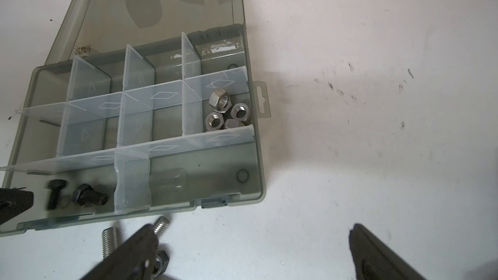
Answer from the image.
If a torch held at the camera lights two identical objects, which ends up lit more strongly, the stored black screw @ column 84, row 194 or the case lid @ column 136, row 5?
the stored black screw
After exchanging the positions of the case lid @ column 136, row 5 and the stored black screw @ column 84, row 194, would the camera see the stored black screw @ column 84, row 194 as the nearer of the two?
no
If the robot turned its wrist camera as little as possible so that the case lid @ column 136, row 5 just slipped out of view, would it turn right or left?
right
